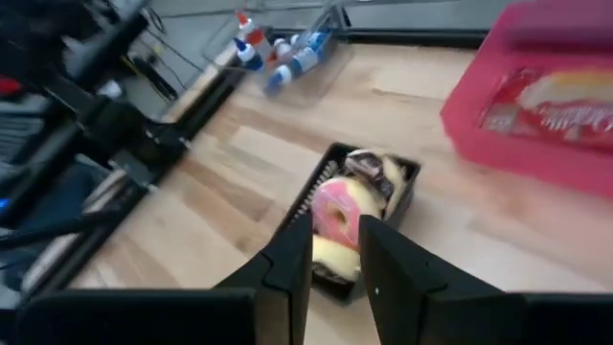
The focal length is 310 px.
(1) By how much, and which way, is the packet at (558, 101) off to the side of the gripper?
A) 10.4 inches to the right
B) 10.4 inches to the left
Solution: A
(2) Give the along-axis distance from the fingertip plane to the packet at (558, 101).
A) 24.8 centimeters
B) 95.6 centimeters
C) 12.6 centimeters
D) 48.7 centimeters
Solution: A
